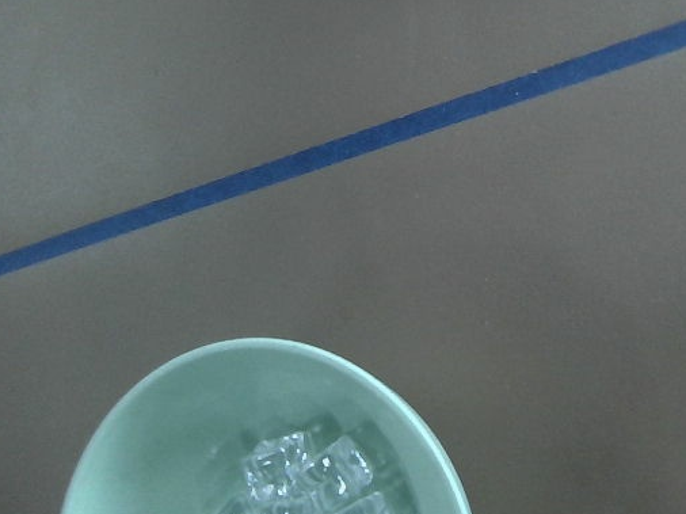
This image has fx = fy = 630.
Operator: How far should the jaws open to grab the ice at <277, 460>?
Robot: 2 centimetres
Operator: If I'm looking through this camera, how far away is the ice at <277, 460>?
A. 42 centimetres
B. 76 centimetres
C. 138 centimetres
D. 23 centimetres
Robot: D
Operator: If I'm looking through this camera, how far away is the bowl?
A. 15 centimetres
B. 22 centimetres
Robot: B
